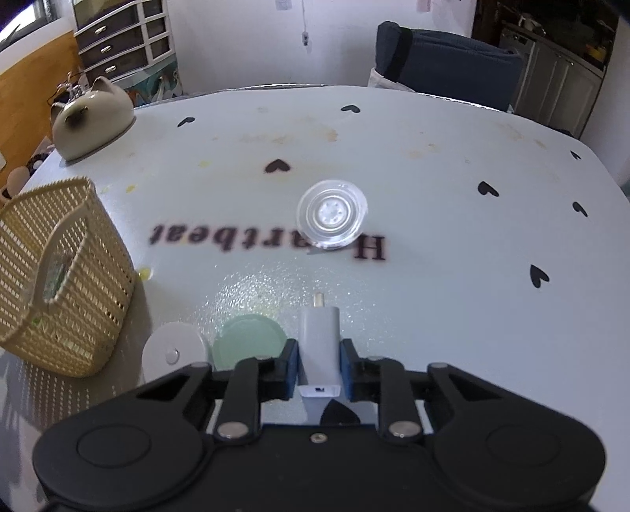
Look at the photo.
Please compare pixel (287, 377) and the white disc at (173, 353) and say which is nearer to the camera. pixel (287, 377)
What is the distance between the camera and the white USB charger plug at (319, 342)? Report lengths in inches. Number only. 5.2
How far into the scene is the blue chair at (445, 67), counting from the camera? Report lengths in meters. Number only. 0.517
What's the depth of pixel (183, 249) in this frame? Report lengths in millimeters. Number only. 243
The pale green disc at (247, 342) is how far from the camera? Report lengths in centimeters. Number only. 19.3
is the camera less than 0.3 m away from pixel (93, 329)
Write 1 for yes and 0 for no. 1
